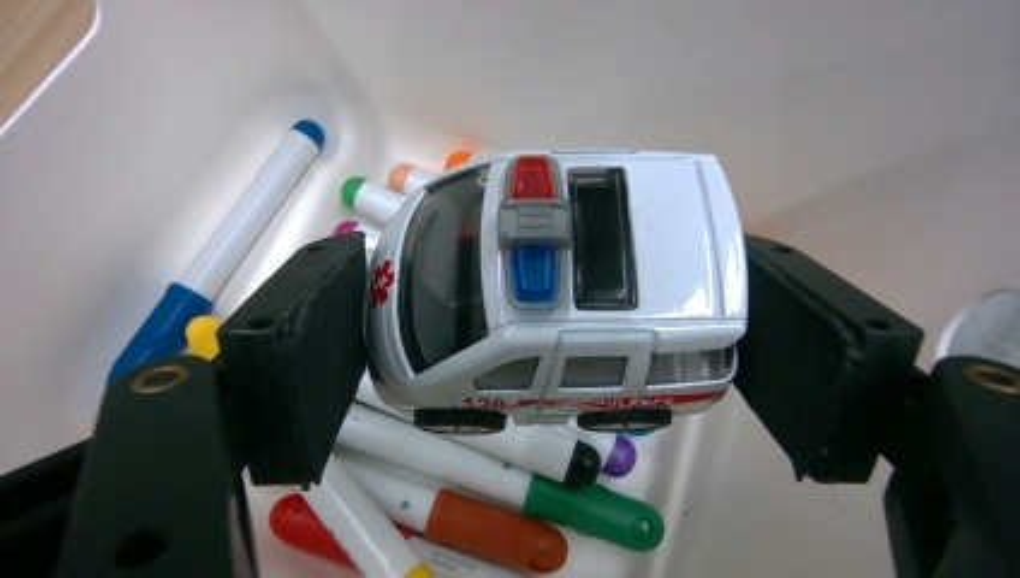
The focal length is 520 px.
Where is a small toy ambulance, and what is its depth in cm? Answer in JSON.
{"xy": [556, 273], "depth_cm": 8.2}
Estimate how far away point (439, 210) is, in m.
0.10
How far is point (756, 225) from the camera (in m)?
0.18
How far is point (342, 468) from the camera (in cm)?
17.6
